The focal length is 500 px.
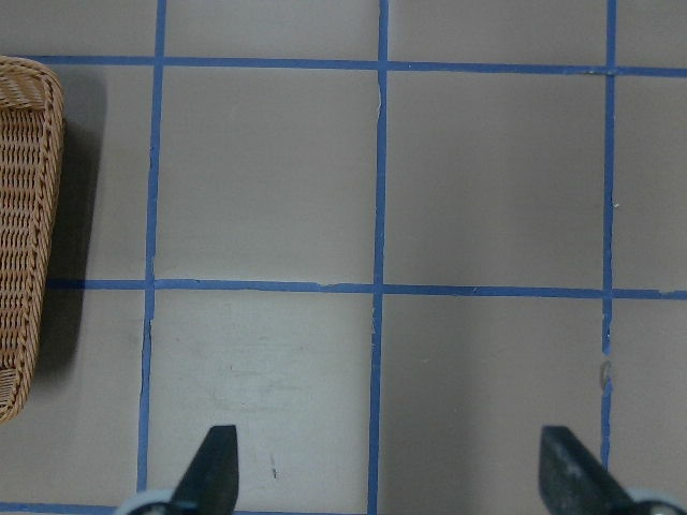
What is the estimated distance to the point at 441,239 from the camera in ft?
1.729

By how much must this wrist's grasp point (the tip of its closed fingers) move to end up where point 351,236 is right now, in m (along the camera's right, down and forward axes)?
(-0.008, -0.080, 0.367)

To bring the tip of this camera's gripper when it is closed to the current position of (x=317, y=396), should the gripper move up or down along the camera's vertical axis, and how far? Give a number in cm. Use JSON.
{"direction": "down", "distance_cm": 8.8}

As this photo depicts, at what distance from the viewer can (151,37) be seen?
53.8cm

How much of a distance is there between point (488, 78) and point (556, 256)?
0.669 ft

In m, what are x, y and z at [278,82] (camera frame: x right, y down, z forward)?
(-0.075, -0.188, 0.535)

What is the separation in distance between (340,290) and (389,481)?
20.5 centimetres

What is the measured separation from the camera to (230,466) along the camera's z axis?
0.452 feet

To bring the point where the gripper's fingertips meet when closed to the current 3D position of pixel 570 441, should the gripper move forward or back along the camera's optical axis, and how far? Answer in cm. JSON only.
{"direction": "back", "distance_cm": 2.8}

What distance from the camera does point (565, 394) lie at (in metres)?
0.519

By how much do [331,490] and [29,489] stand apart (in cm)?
31.7

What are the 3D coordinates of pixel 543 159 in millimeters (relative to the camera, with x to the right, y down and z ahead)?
(208, -104, 529)

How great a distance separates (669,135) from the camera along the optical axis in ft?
1.736

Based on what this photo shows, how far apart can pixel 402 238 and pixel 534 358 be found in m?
0.187

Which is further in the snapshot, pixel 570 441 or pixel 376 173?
pixel 376 173

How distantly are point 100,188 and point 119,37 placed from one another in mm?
167

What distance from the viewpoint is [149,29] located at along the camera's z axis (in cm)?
53.9

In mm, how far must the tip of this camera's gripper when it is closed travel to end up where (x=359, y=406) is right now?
373

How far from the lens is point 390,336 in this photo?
1.716ft

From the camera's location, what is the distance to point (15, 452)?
1.705 ft

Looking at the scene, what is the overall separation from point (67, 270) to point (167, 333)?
127 mm

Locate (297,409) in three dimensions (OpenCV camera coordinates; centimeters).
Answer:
(-5.3, 16.0, 52.0)

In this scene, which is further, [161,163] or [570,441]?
[161,163]

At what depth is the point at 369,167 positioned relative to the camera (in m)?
0.531

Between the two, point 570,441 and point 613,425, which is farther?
point 613,425
